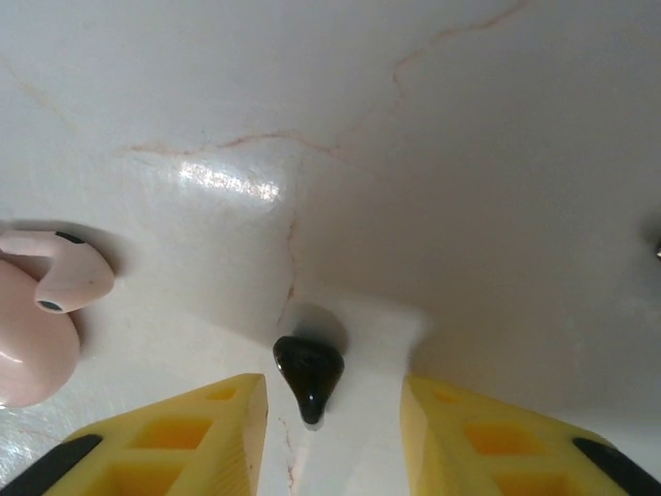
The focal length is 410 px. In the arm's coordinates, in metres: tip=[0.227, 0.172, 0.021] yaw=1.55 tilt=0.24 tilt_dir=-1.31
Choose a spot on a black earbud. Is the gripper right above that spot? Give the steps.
Black earbud: pixel (308, 375)
Going straight down, the gripper lands at: (334, 393)
Gap right in the picture: about -0.005 m
Gap up in the picture: about 0.008 m
Picture right, in the arm's axes = (cos(yaw), sin(yaw)) = (cos(1.55), sin(1.55)) = (0.021, 1.000)
Picture up, in the arm's axes = (-sin(yaw), cos(yaw)) = (-1.000, 0.021)
Move = gap right * picture right + gap up * picture up = -0.005 * (0.021, 1.000) + 0.008 * (-1.000, 0.021) = (-0.008, -0.005) m
New position = tip + move = (0.227, 0.172) + (-0.008, -0.005) = (0.219, 0.167) m
Distance to move = sqrt((-0.008)^2 + (-0.005)^2) = 0.009 m
Lined up (within 0.02 m)? 0.009 < 0.02, so yes
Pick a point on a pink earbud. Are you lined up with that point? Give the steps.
Pink earbud: pixel (64, 276)
Going straight down, the gripper lands at: (334, 393)
Gap right in the picture: about -0.062 m
Gap up in the picture: about 0.025 m
Picture right, in the arm's axes = (cos(yaw), sin(yaw)) = (cos(1.55), sin(1.55)) = (0.021, 1.000)
Picture up, in the arm's axes = (-sin(yaw), cos(yaw)) = (-1.000, 0.021)
Move = gap right * picture right + gap up * picture up = -0.062 * (0.021, 1.000) + 0.025 * (-1.000, 0.021) = (-0.026, -0.061) m
New position = tip + move = (0.227, 0.172) + (-0.026, -0.061) = (0.201, 0.111) m
Distance to move = sqrt((-0.026)^2 + (-0.061)^2) = 0.066 m
Lined up (within 0.02 m)? 0.066 >= 0.02, so no
